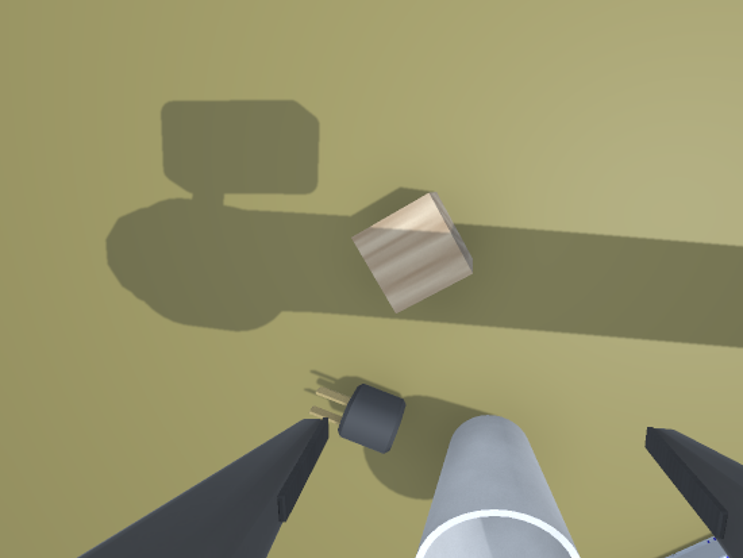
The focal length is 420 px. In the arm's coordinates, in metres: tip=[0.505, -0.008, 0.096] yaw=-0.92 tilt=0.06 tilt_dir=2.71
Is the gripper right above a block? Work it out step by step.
Block: pixel (415, 251)
Spot straight below the gripper: (478, 302)
Gap right in the picture ≈ -0.030 m
Gap up in the picture ≈ 0.033 m
Picture right, in the arm's axes = (cos(yaw), sin(yaw)) = (cos(-0.92), sin(-0.92)) = (0.606, -0.796)
Picture up, in the arm's axes = (-sin(yaw), cos(yaw)) = (0.796, 0.606)
Move = gap right × picture right + gap up × picture up = -0.030 × (0.606, -0.796) + 0.033 × (0.796, 0.606) = (0.008, 0.044) m
New position = tip + move = (0.505, -0.008) + (0.008, 0.044) = (0.513, 0.036) m
Length of the move = √(0.008² + 0.044²) = 0.045 m
Lined up (within 0.02 m)? 0.045 ≥ 0.02, so no
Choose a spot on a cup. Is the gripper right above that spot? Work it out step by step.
Cup: pixel (496, 546)
Spot straight below the gripper: (478, 302)
Gap right in the picture ≈ 0.013 m
Gap up in the picture ≈ -0.120 m
Picture right, in the arm's axes = (cos(yaw), sin(yaw)) = (cos(-0.92), sin(-0.92)) = (0.606, -0.796)
Picture up, in the arm's axes = (-sin(yaw), cos(yaw)) = (0.796, 0.606)
Move = gap right × picture right + gap up × picture up = 0.013 × (0.606, -0.796) + (-0.120) × (0.796, 0.606) = (-0.088, -0.083) m
New position = tip + move = (0.505, -0.008) + (-0.088, -0.083) = (0.417, -0.091) m
Length of the move = √((-0.088)² + (-0.083)²) = 0.121 m
Lined up (within 0.02 m)? 0.121 ≥ 0.02, so no
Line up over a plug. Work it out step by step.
Plug: pixel (365, 416)
Spot straight below the gripper: (478, 302)
Gap right in the picture ≈ -0.057 m
Gap up in the picture ≈ -0.056 m
Picture right, in the arm's axes = (cos(yaw), sin(yaw)) = (cos(-0.92), sin(-0.92)) = (0.606, -0.796)
Picture up, in the arm's axes = (-sin(yaw), cos(yaw)) = (0.796, 0.606)
Move = gap right × picture right + gap up × picture up = -0.057 × (0.606, -0.796) + (-0.056) × (0.796, 0.606) = (-0.079, 0.011) m
New position = tip + move = (0.505, -0.008) + (-0.079, 0.011) = (0.426, 0.003) m
Length of the move = √((-0.079)² + 0.011²) = 0.080 m
Lined up to begin with (within 0.02 m)? 0.080 ≥ 0.02, so no
